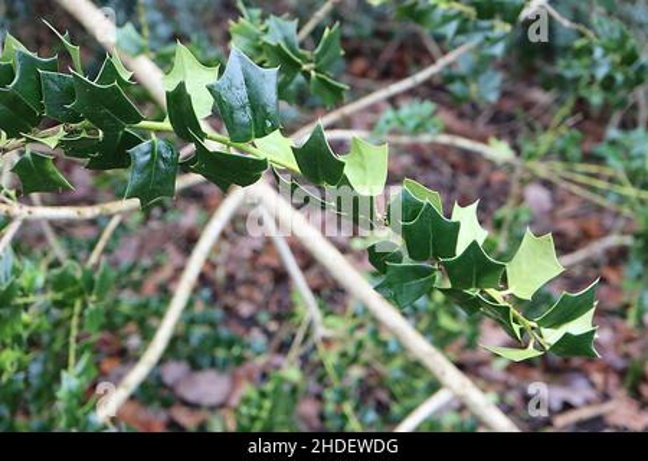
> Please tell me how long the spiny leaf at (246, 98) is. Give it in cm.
Approx. 3.6 cm.
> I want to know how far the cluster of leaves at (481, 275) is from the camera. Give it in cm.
Approx. 44.1 cm.
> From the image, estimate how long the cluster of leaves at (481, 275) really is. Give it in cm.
Approx. 9.6 cm.
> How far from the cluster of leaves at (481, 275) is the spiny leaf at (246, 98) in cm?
Approx. 11.6 cm.
